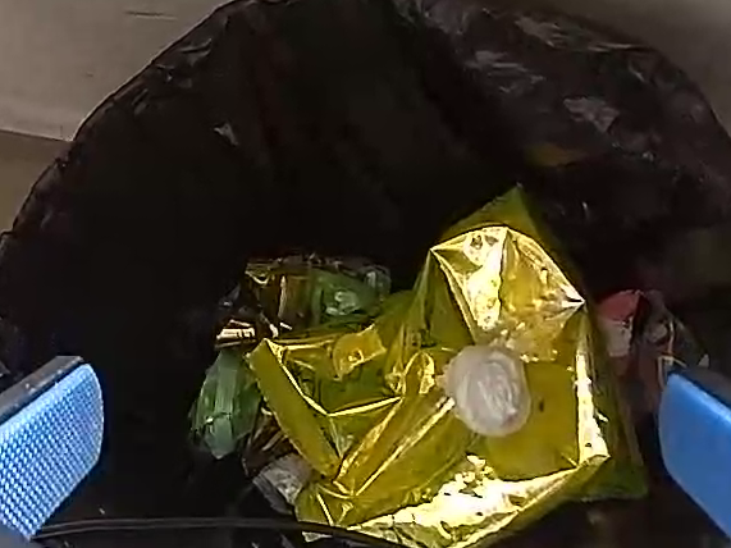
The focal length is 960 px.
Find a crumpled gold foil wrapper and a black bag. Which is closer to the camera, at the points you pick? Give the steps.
Crumpled gold foil wrapper: at (401, 416), depth: about 37.9 cm
Black bag: at (725, 156), depth: about 30.0 cm
Compare the depths: 30.0 < 37.9
Closer to the camera: black bag
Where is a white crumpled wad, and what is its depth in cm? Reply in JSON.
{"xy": [494, 386], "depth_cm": 36.5}
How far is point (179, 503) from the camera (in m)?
0.40
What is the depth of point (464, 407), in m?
0.37
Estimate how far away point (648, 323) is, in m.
0.39
